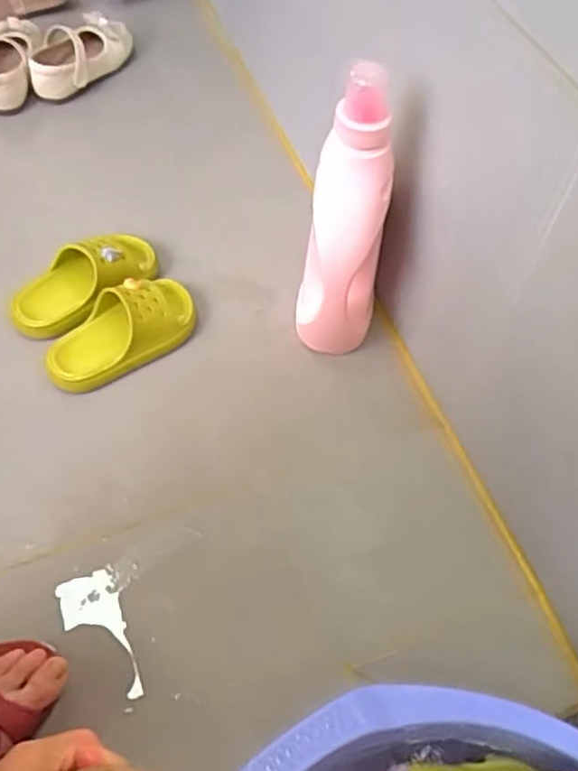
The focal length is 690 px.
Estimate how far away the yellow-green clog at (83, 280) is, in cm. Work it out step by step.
Endpoints: (13, 326), (148, 242)
True span ≈ 18.3 cm
Span in pixels = √((148 - 13)² + (326 - 242)²) = 159 px
Depth = focal length × true span / span in pixels = 690 × 18.3 / 159 = 79.4 cm
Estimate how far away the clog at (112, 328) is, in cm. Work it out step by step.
Endpoints: (46, 367), (190, 294)
True span ≈ 17.7 cm
Span in pixels = √((190 - 46)² + (367 - 294)²) = 161 px
Depth = focal length × true span / span in pixels = 690 × 17.7 / 161 = 75.9 cm
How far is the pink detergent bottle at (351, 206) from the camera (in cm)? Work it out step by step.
Endpoints: (370, 60), (325, 352)
True span ≈ 29.2 cm
Span in pixels = √((370 - 325)² + (352 - 60)²) = 295 px
Depth = focal length × true span / span in pixels = 690 × 29.2 / 295 = 68.3 cm
